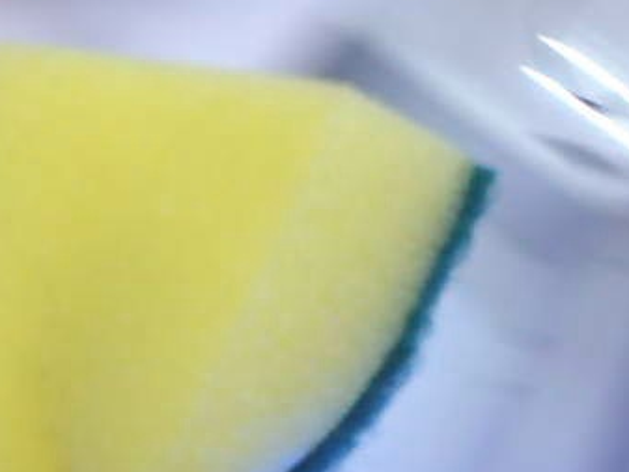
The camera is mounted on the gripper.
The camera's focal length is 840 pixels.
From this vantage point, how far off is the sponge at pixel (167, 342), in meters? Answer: I'd estimate 0.086 m.
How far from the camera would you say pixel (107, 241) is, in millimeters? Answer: The camera is 94 mm from pixel (107, 241).
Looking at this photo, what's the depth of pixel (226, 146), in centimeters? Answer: Close to 8.9 cm.
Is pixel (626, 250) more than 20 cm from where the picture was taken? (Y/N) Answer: Y.
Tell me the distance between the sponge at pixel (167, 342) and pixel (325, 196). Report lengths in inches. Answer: approx 0.9 in
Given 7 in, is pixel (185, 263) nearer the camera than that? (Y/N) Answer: Y.
